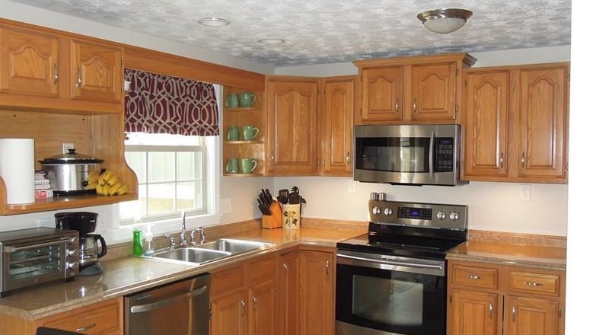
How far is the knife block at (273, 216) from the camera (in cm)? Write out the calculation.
Edges: (274, 201), (273, 229)
Physical span ≈ 23.4 cm
Span in pixels = √((274 − 273)² + (229 − 201)²) = 28 px
Focal length ≈ 540 px
Distance = focal length × physical span ÷ span in pixels = 540 × 23.4 ÷ 28 = 451.3 cm
